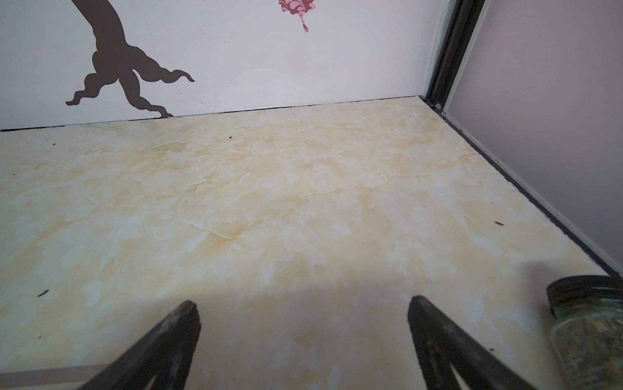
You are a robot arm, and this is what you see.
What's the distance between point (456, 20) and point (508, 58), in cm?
10.9 cm

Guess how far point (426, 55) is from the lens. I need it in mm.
424 mm

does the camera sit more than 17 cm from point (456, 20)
Yes

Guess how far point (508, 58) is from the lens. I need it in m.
0.315 m

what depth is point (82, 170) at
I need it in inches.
12.3 in

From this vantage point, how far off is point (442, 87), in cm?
42.9 cm

